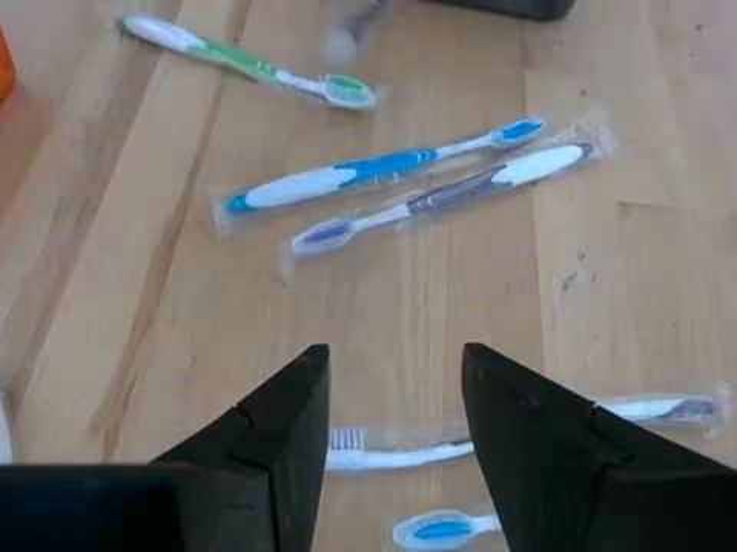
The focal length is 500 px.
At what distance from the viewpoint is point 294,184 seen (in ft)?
0.860

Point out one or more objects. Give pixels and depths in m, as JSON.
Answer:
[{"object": "white toothbrush", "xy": [393, 459], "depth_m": 0.209}]

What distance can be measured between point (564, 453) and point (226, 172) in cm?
24.6

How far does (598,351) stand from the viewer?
23.9 cm

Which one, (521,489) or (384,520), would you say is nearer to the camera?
(521,489)

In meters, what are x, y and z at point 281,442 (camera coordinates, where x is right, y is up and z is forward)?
(-0.011, -0.021, 0.062)

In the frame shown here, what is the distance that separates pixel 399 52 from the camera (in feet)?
1.070

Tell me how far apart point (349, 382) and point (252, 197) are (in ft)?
0.360

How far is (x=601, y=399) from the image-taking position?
228 mm

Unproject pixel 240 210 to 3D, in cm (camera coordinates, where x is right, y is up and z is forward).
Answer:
(-6.8, 3.5, 26.0)

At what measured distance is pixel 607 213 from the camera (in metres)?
0.277

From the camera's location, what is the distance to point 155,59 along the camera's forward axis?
1.016 feet

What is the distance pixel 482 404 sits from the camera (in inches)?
3.64

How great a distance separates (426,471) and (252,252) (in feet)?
0.436

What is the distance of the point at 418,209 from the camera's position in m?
0.269

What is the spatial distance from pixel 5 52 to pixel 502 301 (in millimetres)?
312

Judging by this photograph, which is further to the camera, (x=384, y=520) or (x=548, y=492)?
(x=384, y=520)

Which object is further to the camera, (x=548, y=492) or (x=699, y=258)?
(x=699, y=258)
